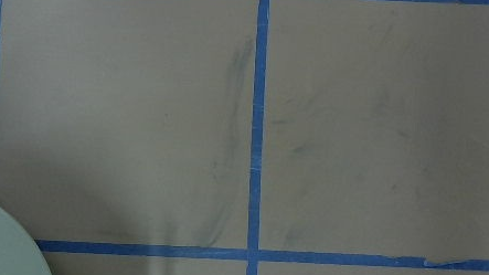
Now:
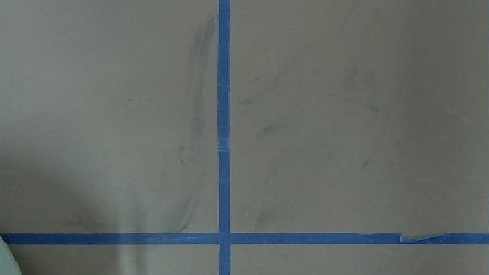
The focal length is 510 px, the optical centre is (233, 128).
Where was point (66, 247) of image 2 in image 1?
[97, 257]
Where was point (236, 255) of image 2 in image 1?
[264, 272]
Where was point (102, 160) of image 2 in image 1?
[136, 172]
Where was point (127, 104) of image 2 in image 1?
[164, 119]
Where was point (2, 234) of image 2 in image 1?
[37, 241]
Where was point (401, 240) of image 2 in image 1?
[425, 264]
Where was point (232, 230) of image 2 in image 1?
[260, 247]
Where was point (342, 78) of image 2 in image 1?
[374, 104]
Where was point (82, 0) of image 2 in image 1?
[126, 17]
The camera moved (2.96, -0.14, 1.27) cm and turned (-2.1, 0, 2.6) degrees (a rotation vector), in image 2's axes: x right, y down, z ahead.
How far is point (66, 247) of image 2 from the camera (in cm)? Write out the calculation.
Match in image 1: (97, 257)
Lens distortion: small
Without the rotation = (97, 257) rotated by (2.1, 0, -2.6) degrees = (104, 243)
Disparity in x = 104 - 66 = 38 px
Pixels from centre = 104 - 233 = -129 px
Depth = (focal length * move right - pixels from centre * move ahead) / disparity = (510 * 2.96 - (-129) * 1.27) / 38 = (1509.6 - (-163.83)) / 38 = 1673.43 / 38 = 44.0 cm
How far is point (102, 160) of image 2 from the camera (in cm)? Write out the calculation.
Match in image 1: (136, 172)
Lens distortion: small
Without the rotation = (136, 172) rotated by (2.1, 0, -2.6) degrees = (138, 158)
Disparity in x = 138 - 102 = 36 px
Pixels from centre = 138 - 233 = -95 px
Depth = (focal length * move right - pixels from centre * move ahead) / disparity = (510 * 2.96 - (-95) * 1.27) / 36 = (1509.6 - (-120.65)) / 36 = 1630.25 / 36 = 45.3 cm
